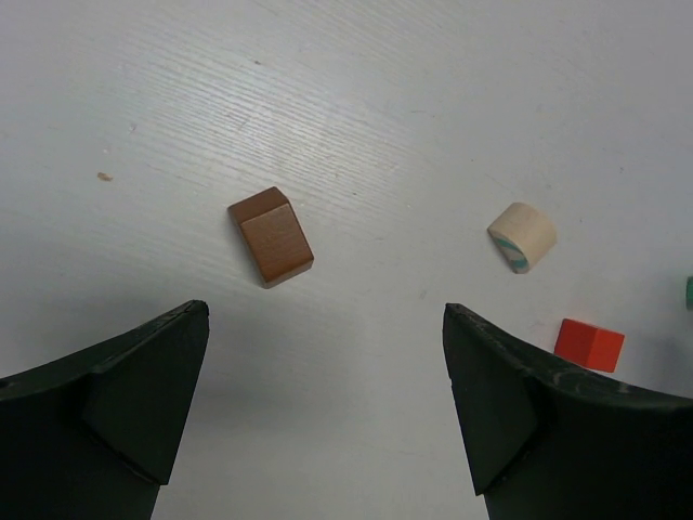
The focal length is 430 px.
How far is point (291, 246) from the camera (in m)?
0.228
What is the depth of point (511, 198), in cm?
29.4
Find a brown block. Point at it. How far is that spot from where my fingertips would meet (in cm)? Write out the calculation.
Where the fingertips would meet: at (323, 312), depth ≈ 14.9 cm
Brown block: at (265, 219), depth ≈ 22.2 cm
Forward = object depth − fingertip depth = 22.2 − 14.9 = 7.3 cm
Right of the fingertips ≈ -3.2 cm
Down from the fingertips ≈ -4.0 cm
Distance = √(forward² + right² + down²) = √(7.3² + (-3.2)² + (-4.0)²) = 8.9 cm
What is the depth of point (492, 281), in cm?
29.9
